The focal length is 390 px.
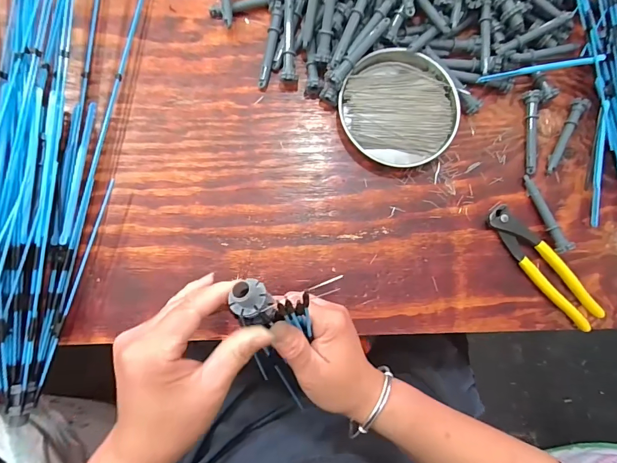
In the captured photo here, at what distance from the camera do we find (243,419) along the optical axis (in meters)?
0.508

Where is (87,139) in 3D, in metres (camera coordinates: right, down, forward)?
(-0.220, -0.092, 0.408)

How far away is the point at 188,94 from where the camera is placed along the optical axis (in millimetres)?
433

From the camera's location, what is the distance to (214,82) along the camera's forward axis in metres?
0.436

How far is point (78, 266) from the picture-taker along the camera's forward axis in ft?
1.287

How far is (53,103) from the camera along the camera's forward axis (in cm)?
39.1

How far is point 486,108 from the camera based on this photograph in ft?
1.459

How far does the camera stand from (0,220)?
0.357 m

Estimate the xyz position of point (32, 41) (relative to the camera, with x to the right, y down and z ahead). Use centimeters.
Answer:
(-25.5, -17.7, 38.3)

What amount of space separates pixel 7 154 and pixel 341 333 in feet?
1.088

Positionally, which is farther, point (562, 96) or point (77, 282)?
point (562, 96)

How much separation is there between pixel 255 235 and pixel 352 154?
0.140 m

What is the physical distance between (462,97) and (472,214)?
135mm

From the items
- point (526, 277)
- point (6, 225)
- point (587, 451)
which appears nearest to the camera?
point (6, 225)

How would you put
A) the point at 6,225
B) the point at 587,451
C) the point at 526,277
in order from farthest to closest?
the point at 587,451, the point at 526,277, the point at 6,225

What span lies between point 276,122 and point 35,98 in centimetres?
22.3

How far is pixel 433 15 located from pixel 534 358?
1032 mm

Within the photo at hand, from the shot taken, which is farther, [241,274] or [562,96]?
[562,96]

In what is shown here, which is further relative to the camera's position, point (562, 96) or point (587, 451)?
point (587, 451)

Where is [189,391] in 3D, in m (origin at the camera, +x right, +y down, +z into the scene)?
(-0.069, 0.094, 0.234)

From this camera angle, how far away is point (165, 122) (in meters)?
0.427

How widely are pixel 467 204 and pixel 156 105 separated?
360mm

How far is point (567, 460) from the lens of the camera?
3.153 feet
